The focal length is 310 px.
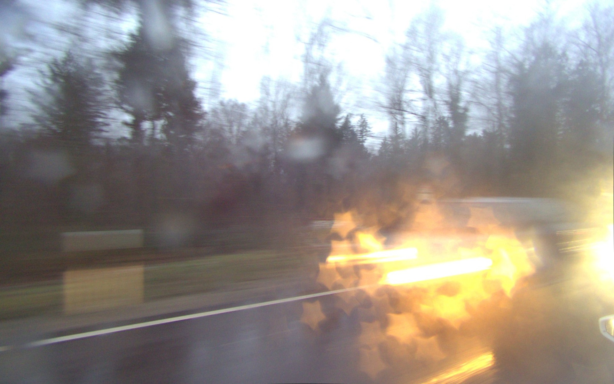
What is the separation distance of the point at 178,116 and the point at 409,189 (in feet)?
55.3

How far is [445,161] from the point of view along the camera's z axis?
96.8ft

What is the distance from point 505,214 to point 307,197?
88.6 ft

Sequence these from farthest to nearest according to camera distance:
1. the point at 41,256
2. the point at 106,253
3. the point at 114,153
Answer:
the point at 114,153, the point at 106,253, the point at 41,256

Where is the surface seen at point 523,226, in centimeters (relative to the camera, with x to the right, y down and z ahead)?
(333, 48, 491)

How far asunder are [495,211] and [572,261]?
1522 millimetres

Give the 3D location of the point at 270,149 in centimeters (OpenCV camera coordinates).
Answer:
(-217, -239, 1744)

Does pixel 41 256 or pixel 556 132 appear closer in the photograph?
pixel 41 256

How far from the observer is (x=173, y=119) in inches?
785

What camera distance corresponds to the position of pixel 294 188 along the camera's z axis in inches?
1032

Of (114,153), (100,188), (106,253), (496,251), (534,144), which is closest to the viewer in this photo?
(496,251)

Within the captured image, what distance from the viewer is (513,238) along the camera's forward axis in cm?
475

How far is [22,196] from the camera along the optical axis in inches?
564

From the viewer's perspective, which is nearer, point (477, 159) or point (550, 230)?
point (550, 230)

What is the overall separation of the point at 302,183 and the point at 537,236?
22.0 meters

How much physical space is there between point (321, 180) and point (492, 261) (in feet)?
115

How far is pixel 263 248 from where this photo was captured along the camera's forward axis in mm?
9124

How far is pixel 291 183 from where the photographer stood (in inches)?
922

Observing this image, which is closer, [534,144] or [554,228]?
[554,228]

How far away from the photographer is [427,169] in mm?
21926

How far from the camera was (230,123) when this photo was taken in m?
14.9

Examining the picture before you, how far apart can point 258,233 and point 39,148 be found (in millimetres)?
8943

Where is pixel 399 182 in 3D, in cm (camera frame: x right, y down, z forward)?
(632, -79, 2196)
